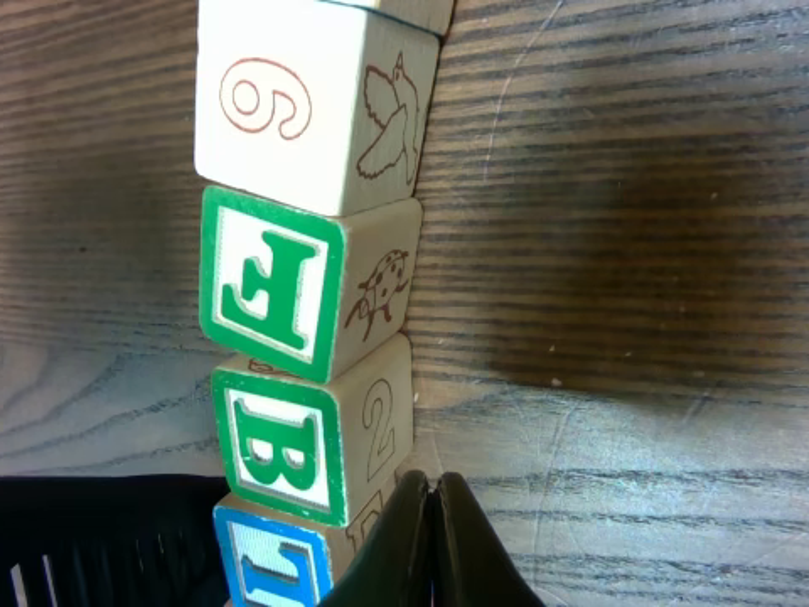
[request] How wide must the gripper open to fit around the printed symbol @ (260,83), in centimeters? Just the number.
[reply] 1.1
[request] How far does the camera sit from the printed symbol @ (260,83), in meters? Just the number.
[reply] 0.084
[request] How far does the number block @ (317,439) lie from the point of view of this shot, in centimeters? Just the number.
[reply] 10.0
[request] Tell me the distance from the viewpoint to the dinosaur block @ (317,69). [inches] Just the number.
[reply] 3.1
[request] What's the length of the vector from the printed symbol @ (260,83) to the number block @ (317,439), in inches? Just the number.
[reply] 2.4
